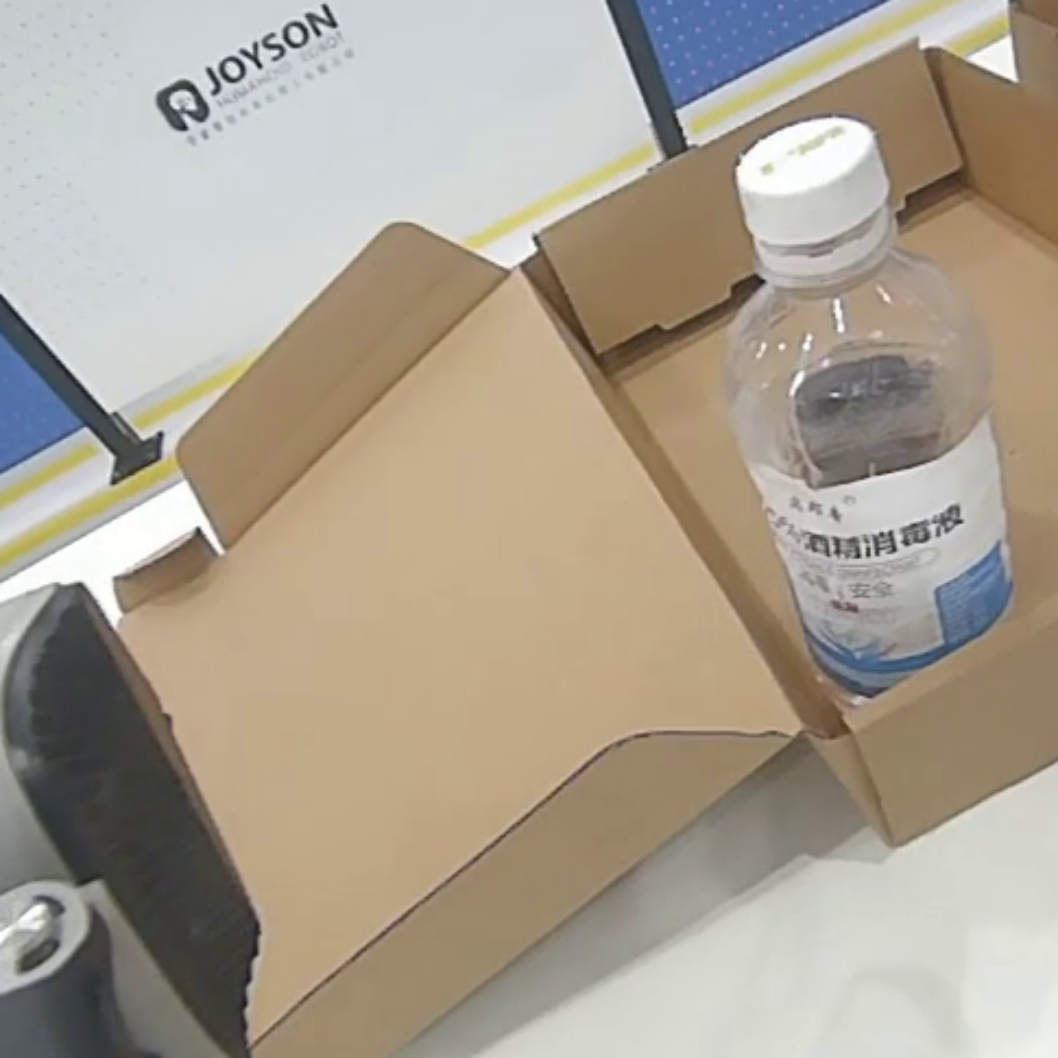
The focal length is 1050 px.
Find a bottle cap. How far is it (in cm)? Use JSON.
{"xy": [812, 184], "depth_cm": 21.0}
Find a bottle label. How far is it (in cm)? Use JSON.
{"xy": [899, 568], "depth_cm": 26.8}
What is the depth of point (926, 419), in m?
0.241
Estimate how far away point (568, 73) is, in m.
2.314
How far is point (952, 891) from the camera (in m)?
0.295
